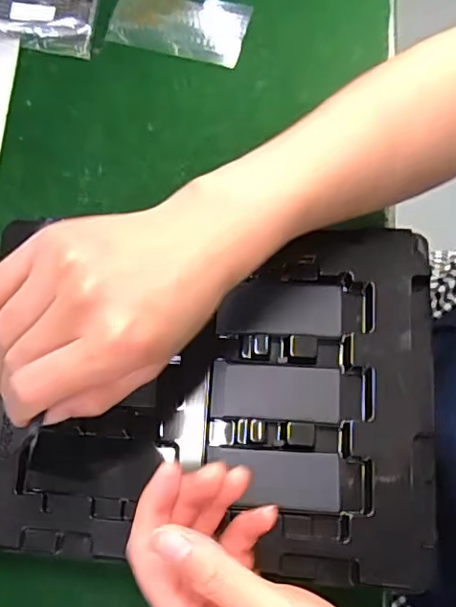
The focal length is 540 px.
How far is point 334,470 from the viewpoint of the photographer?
31.8 centimetres

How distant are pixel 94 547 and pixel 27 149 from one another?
31.2 cm

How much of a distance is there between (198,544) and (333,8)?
0.49 metres

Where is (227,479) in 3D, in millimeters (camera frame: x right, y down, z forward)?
(0, 81, 241)

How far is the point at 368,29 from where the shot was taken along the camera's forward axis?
1.727 ft

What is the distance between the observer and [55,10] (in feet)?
1.58

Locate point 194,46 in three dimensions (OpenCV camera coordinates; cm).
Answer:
(-3.2, -19.6, 48.6)

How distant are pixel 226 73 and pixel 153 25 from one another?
8.3 centimetres

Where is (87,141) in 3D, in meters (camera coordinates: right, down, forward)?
(-0.113, -0.122, 0.447)

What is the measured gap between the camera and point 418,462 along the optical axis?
32.1cm

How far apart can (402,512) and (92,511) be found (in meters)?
0.18

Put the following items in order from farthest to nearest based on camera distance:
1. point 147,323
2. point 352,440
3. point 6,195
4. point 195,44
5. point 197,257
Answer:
1. point 195,44
2. point 6,195
3. point 352,440
4. point 197,257
5. point 147,323

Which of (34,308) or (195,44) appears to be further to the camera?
(195,44)

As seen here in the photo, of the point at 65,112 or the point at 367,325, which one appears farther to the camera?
the point at 65,112

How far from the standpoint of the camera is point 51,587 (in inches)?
11.87

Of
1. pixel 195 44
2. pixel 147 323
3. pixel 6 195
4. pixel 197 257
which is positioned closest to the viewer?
pixel 147 323

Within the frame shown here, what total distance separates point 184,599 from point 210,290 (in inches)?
5.62

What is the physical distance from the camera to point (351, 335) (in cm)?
35.3

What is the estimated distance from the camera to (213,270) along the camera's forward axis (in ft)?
0.88

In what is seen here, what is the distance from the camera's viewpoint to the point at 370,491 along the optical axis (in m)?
0.31

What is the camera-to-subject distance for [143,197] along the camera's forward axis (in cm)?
43.2

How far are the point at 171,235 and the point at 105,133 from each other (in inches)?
8.72

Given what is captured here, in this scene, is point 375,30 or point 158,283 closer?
point 158,283
